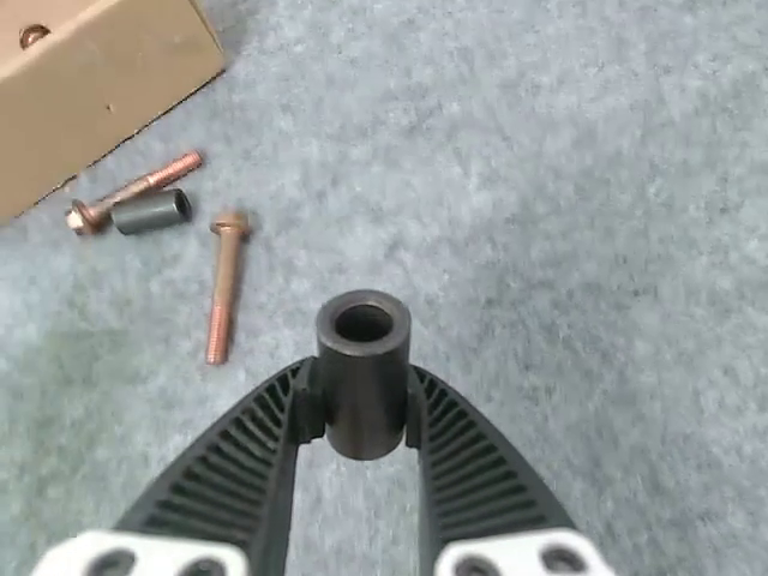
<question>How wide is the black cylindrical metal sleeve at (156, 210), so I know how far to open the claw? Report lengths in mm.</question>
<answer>19 millimeters</answer>
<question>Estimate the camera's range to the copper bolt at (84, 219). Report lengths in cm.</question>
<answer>27.7 centimeters</answer>
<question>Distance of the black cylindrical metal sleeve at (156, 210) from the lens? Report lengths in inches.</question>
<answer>10.7 inches</answer>
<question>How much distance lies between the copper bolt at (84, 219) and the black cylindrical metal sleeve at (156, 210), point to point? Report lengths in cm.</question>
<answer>4.0 centimeters</answer>
